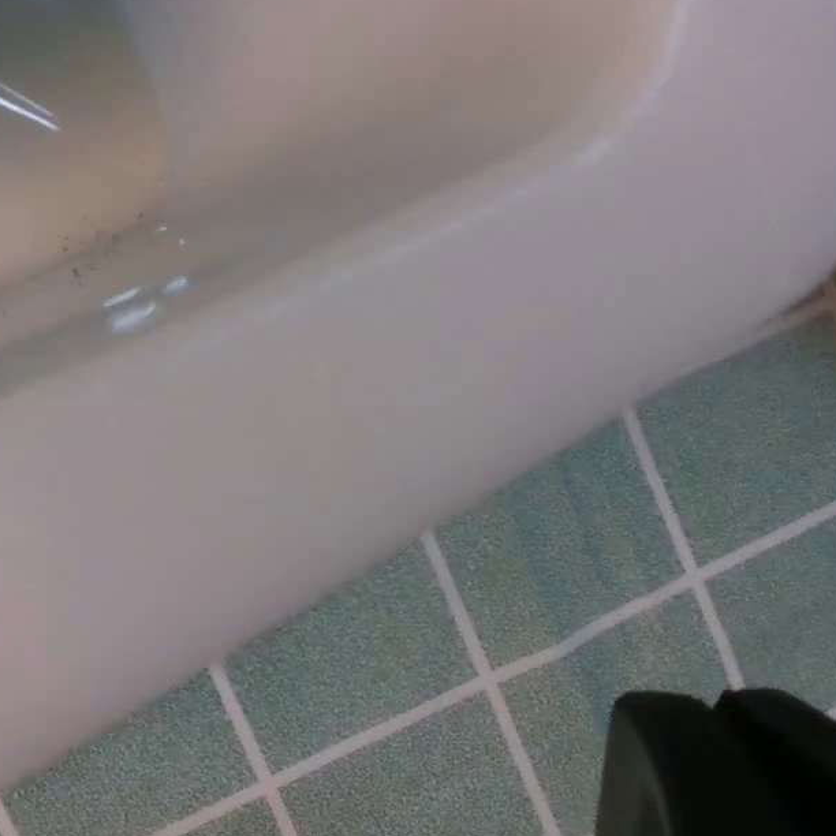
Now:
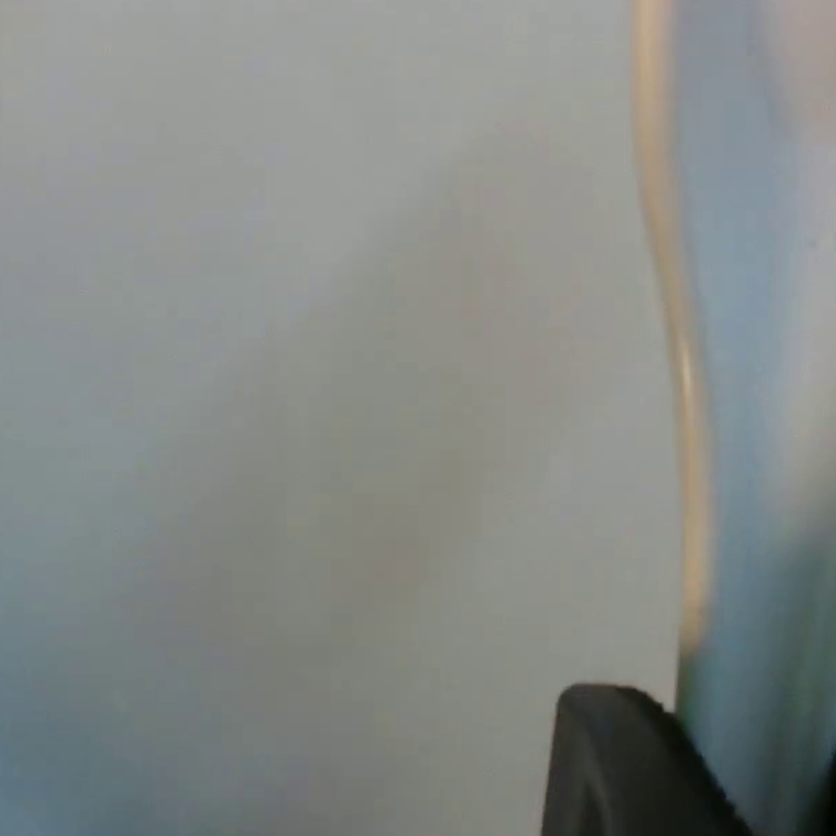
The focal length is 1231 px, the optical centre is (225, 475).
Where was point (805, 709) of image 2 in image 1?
on the gripper
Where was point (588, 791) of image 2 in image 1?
on the gripper
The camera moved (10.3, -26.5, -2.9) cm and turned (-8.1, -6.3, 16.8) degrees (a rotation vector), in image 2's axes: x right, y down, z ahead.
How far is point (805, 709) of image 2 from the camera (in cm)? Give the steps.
Match in image 1: it moves with the camera, so can't triangulate
Estimated depth ~ 10.9 cm
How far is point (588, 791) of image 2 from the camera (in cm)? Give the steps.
Match in image 1: it moves with the camera, so can't triangulate
Estimated depth ~ 10.1 cm
